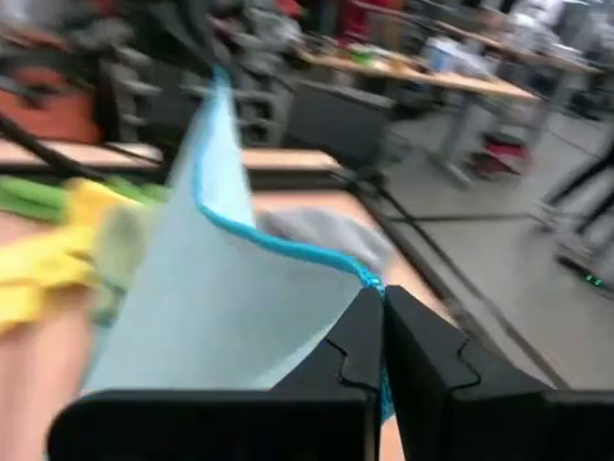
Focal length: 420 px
At what distance from the camera does pixel (131, 250) appear? (Unit: cm) 52
Is pixel (560, 315) less than 400 cm away from where the picture was taken? yes
pixel (532, 141) further than 200 cm from cam yes
the camera and pixel (454, 181) less than 200 cm apart? no
From the camera's point of view, is pixel (369, 106) or pixel (444, 206) farther away? pixel (444, 206)
Pixel (101, 173) is how far from the camera? (Unit: cm) 74
